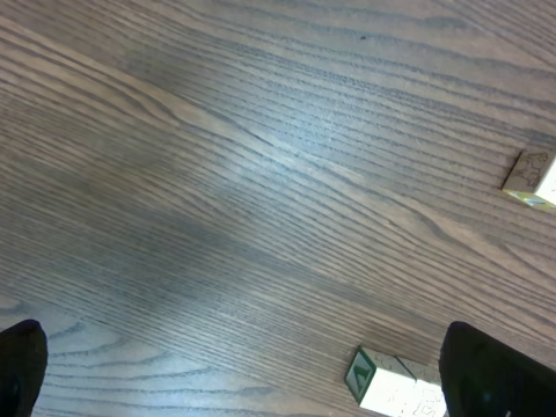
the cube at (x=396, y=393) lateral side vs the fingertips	Right
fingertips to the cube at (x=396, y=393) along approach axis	10 cm
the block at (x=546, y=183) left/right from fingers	20 cm to the right
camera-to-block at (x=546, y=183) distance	24 cm
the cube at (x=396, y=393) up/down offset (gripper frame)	15 cm down
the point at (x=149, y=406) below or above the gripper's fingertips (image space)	Below
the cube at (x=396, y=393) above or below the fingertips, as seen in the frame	Below
